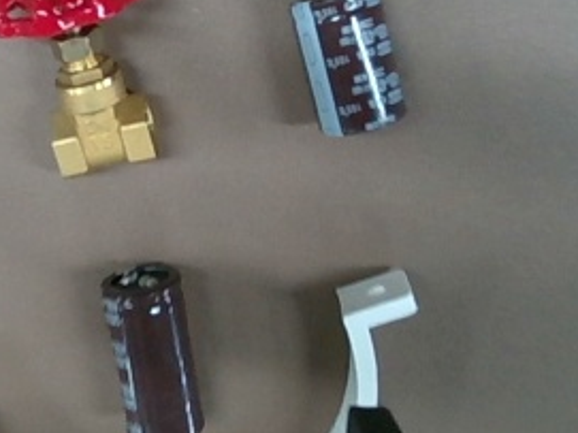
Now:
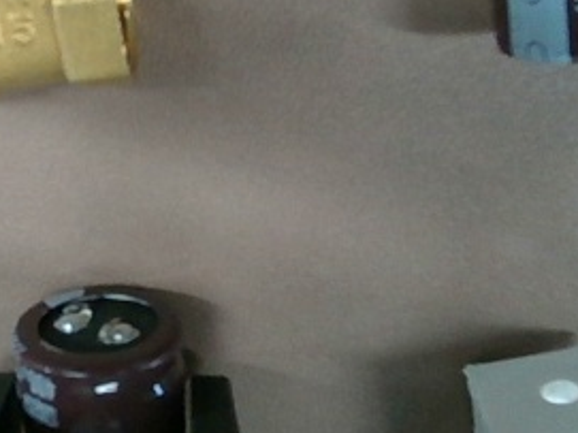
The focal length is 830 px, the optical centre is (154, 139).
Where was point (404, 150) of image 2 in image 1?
[289, 181]
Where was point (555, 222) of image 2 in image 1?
[368, 210]
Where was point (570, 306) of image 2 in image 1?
[383, 252]
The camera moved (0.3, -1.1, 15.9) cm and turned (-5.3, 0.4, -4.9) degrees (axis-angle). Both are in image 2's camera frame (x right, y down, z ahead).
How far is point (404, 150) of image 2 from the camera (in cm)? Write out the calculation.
Match in image 1: (289, 181)
Lens distortion: small
With the camera's turn undone = (289, 181) rotated by (5.3, -0.4, 4.9) degrees = (282, 115)
Parallax in x = 282 - 404 = -122 px
Pixels from centre = 282 - 154 = 128 px
Depth = (focal length * move right - pixels from centre * move ahead) / parallax = (830 * 0.3 - 128 * 15.9) / (-122) = (249 - 2035.2) / (-122) = -1786.2 / (-122) = 14.6 cm
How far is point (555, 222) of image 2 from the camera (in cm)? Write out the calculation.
Match in image 1: (368, 210)
Lens distortion: small
With the camera's turn undone = (368, 210) rotated by (5.3, -0.4, 4.9) degrees = (357, 151)
Parallax in x = 357 - 555 = -198 px
Pixels from centre = 357 - 154 = 203 px
Depth = (focal length * move right - pixels from centre * move ahead) / parallax = (830 * 0.3 - 203 * 15.9) / (-198) = (249 - 3227.7) / (-198) = -2978.7 / (-198) = 15.0 cm
